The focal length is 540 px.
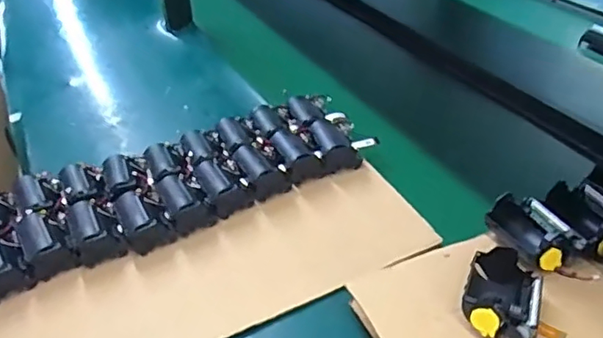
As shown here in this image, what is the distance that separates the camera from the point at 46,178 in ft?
2.058

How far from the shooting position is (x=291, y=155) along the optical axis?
2.020ft

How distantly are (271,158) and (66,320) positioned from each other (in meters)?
0.285

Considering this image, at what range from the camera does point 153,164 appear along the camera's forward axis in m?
0.636

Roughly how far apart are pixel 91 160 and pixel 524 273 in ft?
1.944

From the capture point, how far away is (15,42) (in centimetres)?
102.0

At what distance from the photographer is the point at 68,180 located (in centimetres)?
60.4

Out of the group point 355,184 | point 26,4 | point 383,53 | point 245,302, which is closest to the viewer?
point 245,302

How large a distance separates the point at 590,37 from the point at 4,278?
35.67 inches

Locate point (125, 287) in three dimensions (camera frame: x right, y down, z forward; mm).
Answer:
(-174, 118, 529)

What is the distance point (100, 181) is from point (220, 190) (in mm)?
149

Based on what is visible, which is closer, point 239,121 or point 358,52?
point 239,121

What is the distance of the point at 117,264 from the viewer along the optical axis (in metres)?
0.561

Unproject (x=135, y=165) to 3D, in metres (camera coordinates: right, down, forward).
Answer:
(-0.200, -0.004, 0.642)

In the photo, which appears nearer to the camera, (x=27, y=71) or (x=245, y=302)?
(x=245, y=302)

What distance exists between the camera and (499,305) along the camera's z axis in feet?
1.269

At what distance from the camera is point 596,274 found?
18.01 inches

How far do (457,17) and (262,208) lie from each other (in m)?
1.034

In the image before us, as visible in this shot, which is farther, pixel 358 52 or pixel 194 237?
pixel 358 52

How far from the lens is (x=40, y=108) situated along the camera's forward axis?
34.40 inches

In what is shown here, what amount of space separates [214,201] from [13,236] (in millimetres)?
212

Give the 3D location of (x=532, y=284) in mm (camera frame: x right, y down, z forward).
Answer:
(185, 92, 433)

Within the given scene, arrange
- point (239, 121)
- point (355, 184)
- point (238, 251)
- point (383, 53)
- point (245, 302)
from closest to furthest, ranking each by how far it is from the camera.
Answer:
point (245, 302)
point (238, 251)
point (355, 184)
point (239, 121)
point (383, 53)
